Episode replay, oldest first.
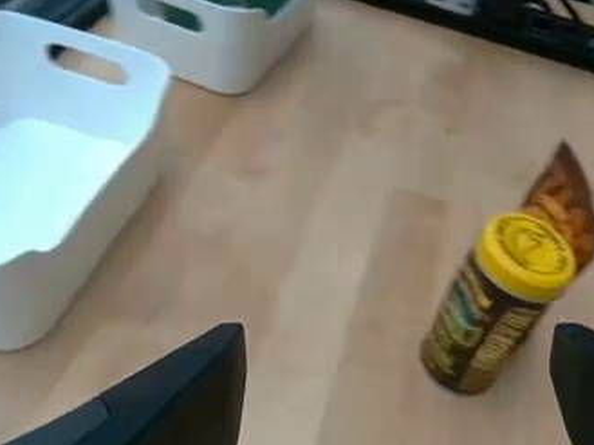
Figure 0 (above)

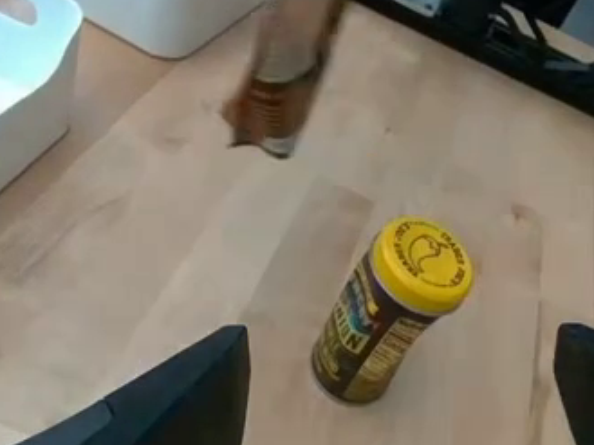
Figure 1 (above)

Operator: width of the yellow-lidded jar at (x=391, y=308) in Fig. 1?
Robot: 4.4 centimetres
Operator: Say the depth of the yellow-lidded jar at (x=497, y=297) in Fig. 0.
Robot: 28.4 centimetres
